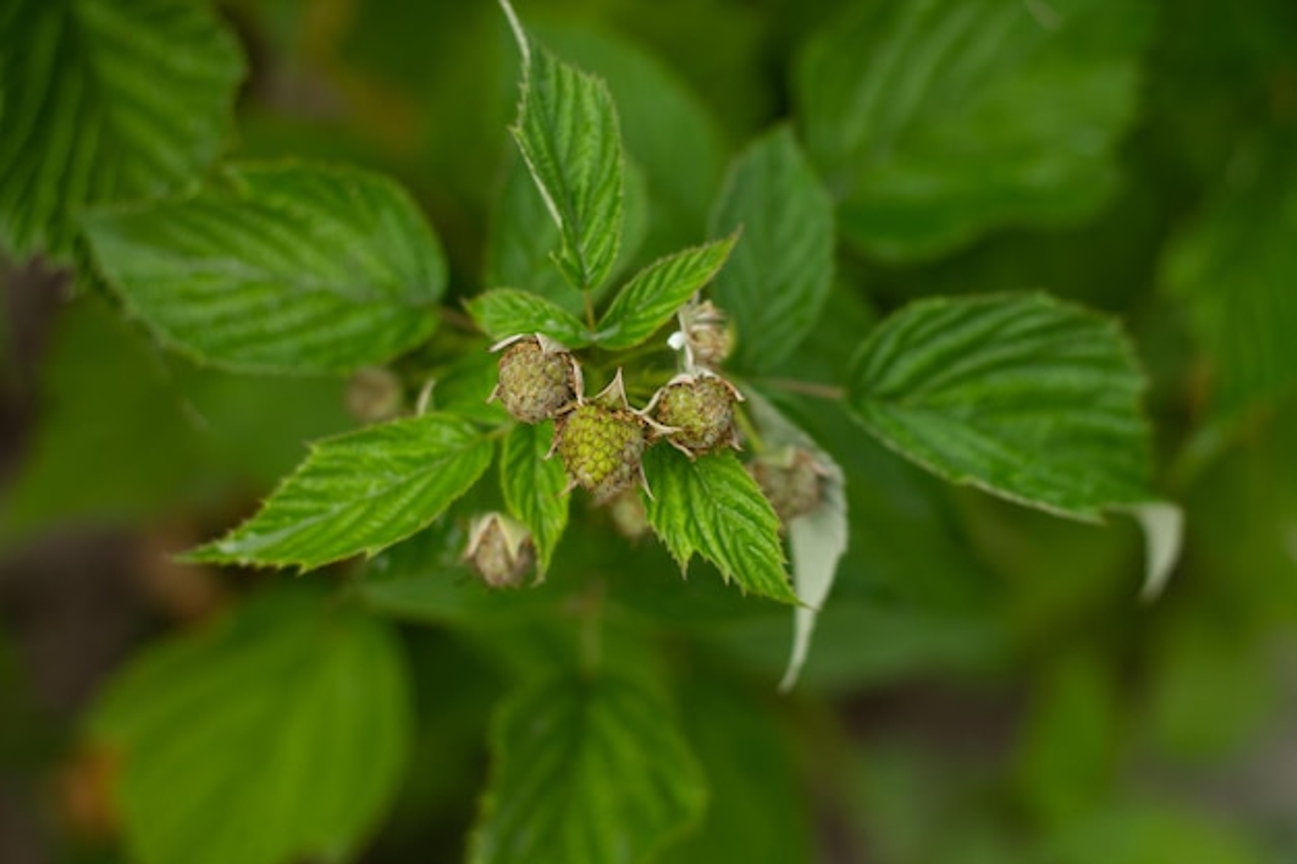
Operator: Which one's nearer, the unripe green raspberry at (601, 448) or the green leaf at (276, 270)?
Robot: the unripe green raspberry
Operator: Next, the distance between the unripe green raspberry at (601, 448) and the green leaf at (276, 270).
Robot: 8.4 centimeters
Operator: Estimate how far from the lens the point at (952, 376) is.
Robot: 32.2 centimeters
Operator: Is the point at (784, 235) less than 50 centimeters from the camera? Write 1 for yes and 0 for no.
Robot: 1
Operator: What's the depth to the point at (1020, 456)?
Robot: 31.8 centimeters
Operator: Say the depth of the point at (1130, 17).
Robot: 40.9 centimeters
